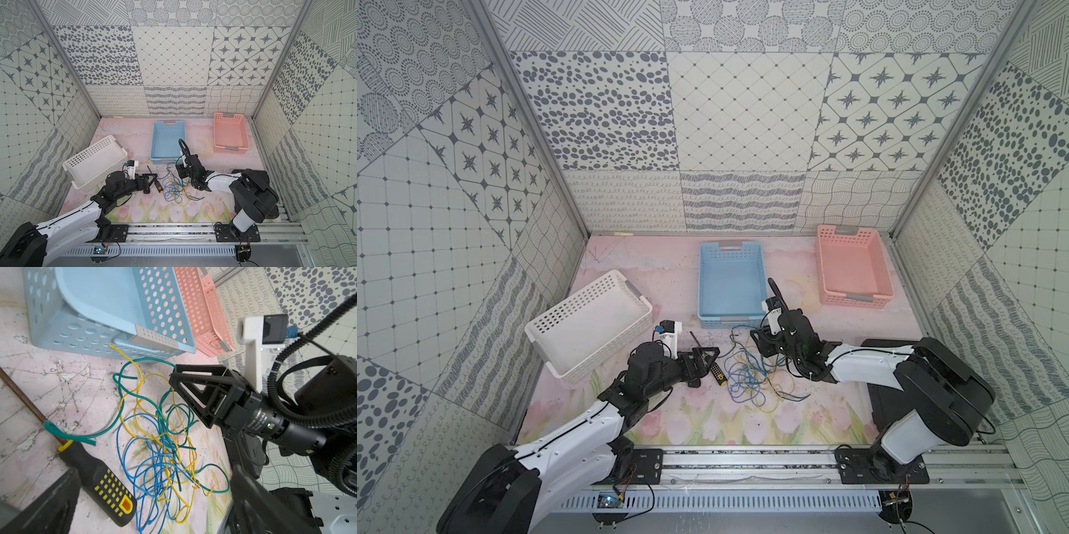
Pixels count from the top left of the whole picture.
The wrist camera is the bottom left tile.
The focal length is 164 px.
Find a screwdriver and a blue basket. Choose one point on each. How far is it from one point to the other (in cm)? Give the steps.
Screwdriver: pixel (99, 480), depth ≈ 14.5 cm
Blue basket: pixel (76, 336), depth ≈ 15.6 cm
Offset in the image plane ≈ 12.5 cm
Depth offset = 15.6 − 14.5 = 1.1 cm
Straight-line distance = √(offset in the image plane² + depth offset²) = √(12.5² + 1.1²) = 12.5 cm
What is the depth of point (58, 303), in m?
0.119
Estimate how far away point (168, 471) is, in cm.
25.0
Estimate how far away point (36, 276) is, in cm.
14.4
